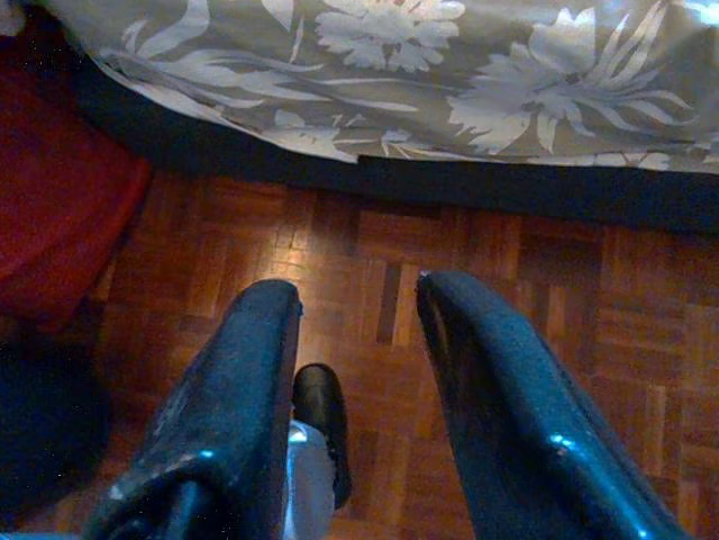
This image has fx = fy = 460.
Looking through the camera, the parquet floor at (572, 326) is about six hundred ninety-four millimetres away.
distance from the parquet floor at (572, 326) to point (409, 124) is roughly four hundred twenty-three millimetres
Of the pair point (328, 27) and point (677, 423), the one farther out is point (677, 423).
